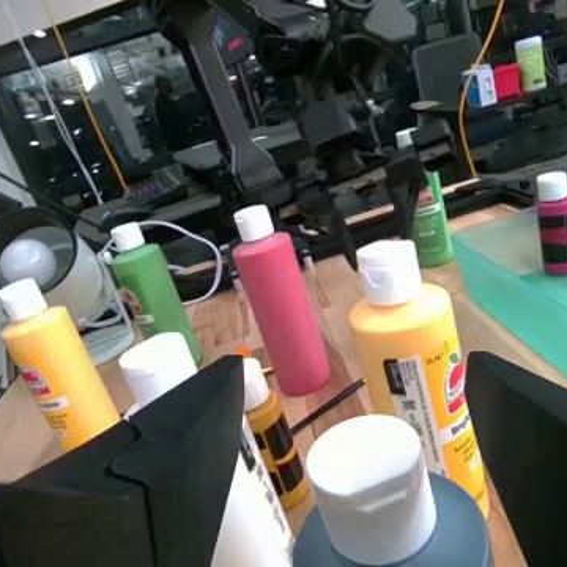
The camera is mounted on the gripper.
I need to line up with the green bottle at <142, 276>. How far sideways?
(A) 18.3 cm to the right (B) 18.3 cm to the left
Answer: (B) 18.3 cm to the left
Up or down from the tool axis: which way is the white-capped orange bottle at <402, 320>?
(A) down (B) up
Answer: (A) down
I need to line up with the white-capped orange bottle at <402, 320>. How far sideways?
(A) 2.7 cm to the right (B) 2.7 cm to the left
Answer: (A) 2.7 cm to the right
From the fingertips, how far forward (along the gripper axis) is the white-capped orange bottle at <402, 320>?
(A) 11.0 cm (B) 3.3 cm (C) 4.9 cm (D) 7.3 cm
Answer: (A) 11.0 cm
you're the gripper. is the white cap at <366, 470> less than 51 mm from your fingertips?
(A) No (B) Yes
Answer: (B) Yes
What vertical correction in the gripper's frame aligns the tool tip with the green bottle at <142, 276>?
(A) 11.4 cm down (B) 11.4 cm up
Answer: (A) 11.4 cm down
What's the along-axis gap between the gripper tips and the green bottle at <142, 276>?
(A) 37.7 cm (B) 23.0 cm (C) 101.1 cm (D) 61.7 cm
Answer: (A) 37.7 cm
